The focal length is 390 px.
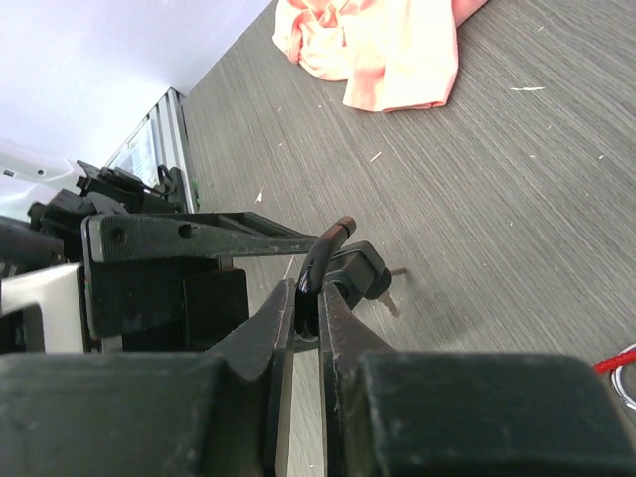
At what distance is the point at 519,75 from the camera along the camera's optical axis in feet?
1.04

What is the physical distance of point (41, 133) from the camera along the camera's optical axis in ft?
2.36

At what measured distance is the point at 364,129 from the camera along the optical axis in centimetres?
40.1

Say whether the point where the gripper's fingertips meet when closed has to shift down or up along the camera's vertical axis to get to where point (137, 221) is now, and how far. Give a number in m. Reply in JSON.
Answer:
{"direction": "up", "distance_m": 0.028}

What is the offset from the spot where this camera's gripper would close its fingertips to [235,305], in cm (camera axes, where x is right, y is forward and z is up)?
(-4.6, 9.1, -2.1)

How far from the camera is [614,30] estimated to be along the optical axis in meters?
0.28

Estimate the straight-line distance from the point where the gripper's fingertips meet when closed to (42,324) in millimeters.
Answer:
125

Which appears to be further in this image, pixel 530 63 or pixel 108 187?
pixel 108 187

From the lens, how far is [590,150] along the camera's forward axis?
26.7 cm

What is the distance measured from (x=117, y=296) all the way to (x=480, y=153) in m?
0.28

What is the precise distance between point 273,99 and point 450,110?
253 mm

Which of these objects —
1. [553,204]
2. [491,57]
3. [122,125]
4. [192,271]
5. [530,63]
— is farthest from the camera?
[122,125]

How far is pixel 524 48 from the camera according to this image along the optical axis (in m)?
0.32

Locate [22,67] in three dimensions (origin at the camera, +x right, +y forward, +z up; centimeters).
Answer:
(-46.9, 62.4, 28.4)

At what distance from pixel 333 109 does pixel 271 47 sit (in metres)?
0.20

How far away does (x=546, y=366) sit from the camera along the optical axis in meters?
0.03

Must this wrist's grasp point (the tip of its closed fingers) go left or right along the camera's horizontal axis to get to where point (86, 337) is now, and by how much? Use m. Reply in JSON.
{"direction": "left", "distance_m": 0.108}

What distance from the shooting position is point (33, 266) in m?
0.22

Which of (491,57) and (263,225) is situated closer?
(263,225)

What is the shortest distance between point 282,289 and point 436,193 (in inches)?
9.27

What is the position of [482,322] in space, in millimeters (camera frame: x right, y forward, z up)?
(121, 276, -57)

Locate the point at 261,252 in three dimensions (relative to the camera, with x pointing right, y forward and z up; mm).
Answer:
(-27, 207, -5)

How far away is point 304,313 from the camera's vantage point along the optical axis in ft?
0.43

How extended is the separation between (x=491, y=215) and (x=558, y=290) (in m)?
0.07

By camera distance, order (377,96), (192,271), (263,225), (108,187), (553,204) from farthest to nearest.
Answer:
(108,187)
(377,96)
(553,204)
(263,225)
(192,271)

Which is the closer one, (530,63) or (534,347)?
(534,347)

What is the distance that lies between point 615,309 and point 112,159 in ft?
2.76
